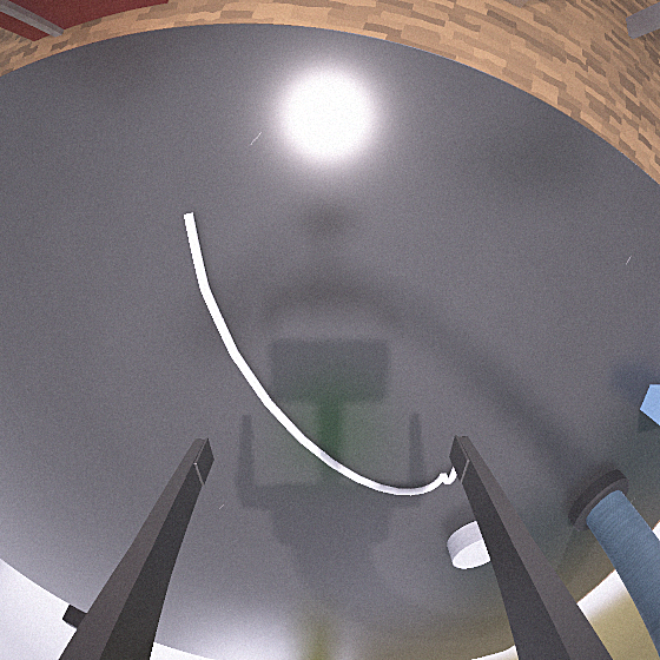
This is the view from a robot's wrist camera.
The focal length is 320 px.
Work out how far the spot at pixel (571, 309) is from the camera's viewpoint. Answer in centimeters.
18.8

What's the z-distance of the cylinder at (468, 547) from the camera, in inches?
9.3

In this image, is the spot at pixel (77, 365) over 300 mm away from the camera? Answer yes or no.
No

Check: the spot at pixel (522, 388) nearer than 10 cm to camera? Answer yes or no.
No

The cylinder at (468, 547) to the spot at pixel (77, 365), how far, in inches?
14.8

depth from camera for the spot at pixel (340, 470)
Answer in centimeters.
22.2

